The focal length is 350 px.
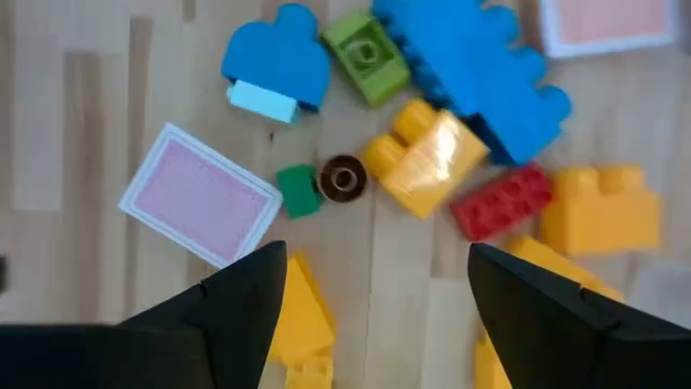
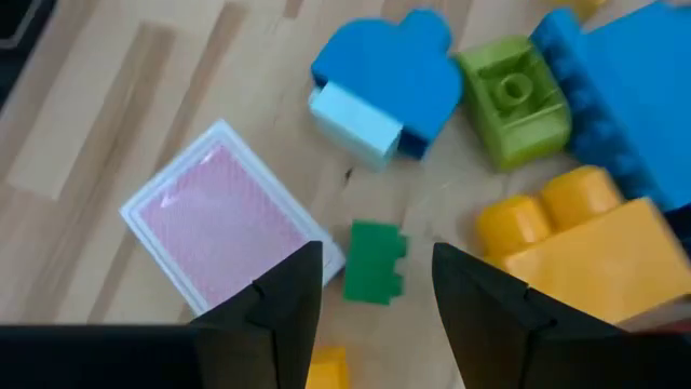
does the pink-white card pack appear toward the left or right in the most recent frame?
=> left
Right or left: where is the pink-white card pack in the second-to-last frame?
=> left
